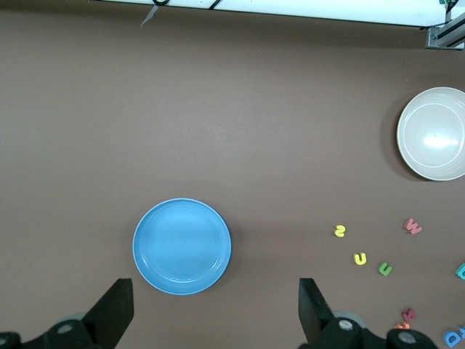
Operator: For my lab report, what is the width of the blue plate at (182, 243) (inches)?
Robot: about 7.8 in
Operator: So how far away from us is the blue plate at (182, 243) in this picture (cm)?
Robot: about 58.9 cm
